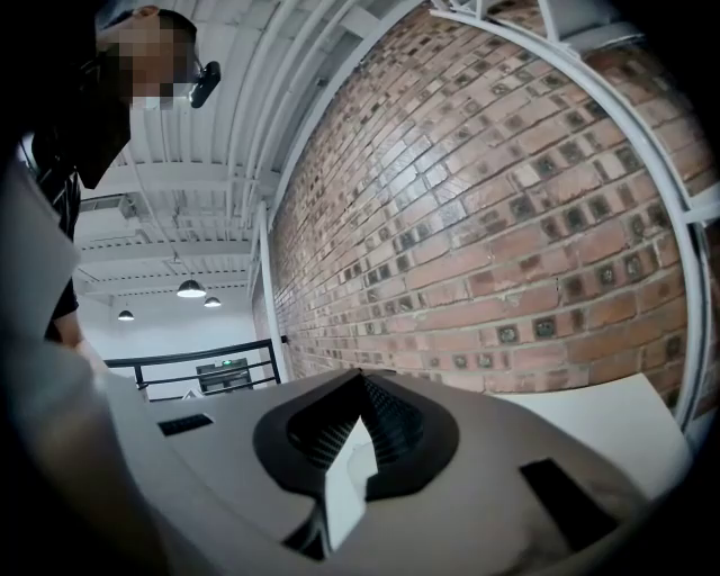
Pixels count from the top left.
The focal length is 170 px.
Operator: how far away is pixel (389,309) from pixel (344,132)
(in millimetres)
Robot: 894 mm.
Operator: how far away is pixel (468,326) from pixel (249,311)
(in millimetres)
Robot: 4738 mm.
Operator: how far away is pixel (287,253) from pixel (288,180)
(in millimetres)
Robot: 708 mm.
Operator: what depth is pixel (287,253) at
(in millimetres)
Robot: 1465 mm.
